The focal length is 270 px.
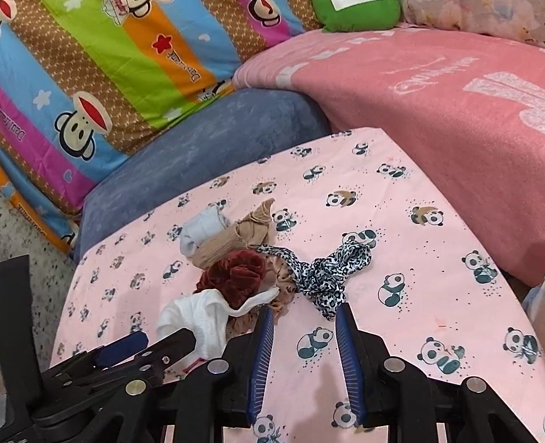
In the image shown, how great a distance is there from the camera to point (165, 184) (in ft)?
1.89

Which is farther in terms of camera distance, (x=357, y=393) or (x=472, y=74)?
(x=472, y=74)

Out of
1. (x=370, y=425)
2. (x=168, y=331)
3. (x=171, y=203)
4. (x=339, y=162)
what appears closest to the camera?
(x=370, y=425)

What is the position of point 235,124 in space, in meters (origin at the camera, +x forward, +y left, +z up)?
(0.657, 0.097, 0.243)

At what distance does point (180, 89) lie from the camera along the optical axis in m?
0.81

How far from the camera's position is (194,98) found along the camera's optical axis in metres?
0.87

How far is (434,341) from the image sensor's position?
0.537ft

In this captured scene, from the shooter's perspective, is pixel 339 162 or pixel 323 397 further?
pixel 339 162

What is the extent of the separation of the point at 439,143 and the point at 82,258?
739 mm

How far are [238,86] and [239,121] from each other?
33.9cm

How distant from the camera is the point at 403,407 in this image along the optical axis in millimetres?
53

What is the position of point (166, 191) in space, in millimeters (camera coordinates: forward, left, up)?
(574, 235, 68)

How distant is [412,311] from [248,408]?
173 millimetres

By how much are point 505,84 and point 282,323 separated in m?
0.51

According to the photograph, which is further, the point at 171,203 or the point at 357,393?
the point at 171,203

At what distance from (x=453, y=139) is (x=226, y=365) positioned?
1.275 feet

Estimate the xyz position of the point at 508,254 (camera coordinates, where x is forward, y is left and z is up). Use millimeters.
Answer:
(293, -346, -39)

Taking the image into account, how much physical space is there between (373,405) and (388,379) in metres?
0.01

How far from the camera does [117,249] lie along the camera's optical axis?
0.45m

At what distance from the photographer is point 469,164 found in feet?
1.00

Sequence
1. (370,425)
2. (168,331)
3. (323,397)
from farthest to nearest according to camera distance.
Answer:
(168,331) > (323,397) > (370,425)

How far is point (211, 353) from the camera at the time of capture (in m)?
0.21
